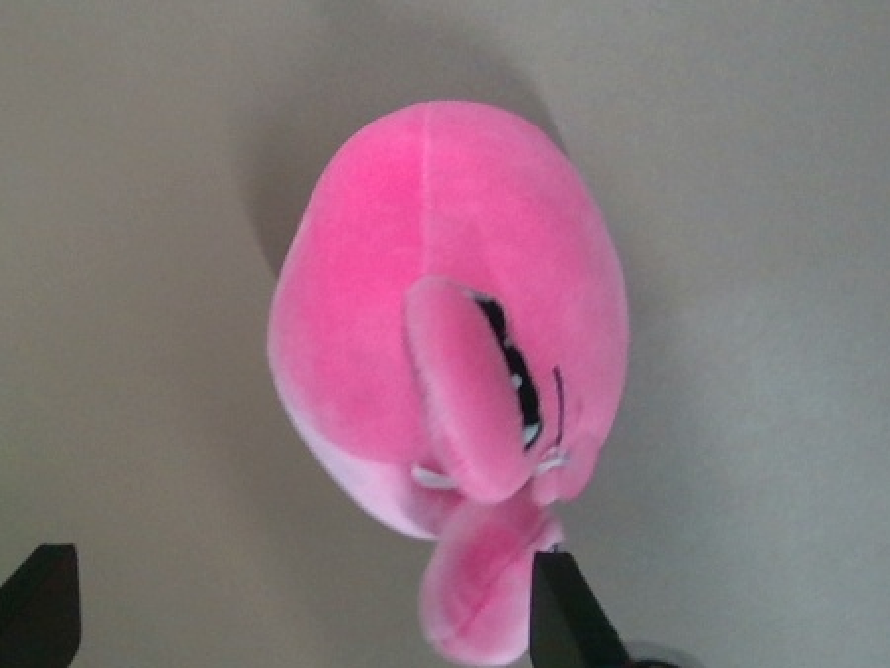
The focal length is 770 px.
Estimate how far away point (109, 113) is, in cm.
38.4
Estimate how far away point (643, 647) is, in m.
0.423
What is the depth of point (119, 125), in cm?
38.5
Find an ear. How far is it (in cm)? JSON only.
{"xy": [463, 374], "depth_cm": 19.9}
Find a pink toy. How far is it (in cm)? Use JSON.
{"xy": [451, 319], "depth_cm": 20.3}
